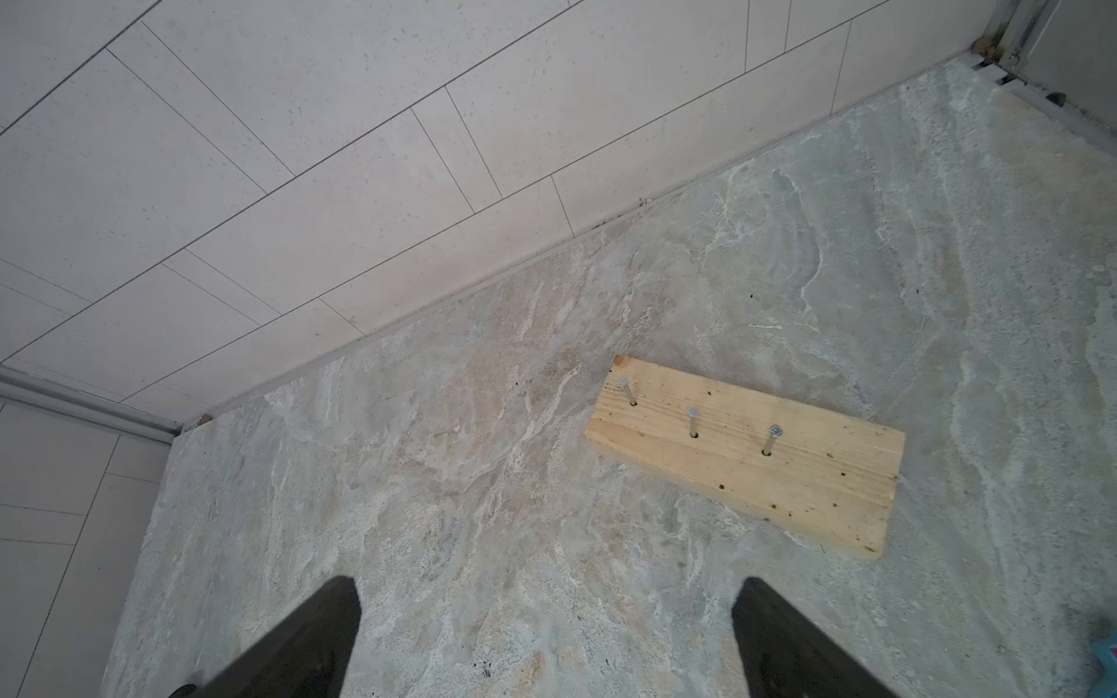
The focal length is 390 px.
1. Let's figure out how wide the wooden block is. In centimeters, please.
That'd be about 8 cm.
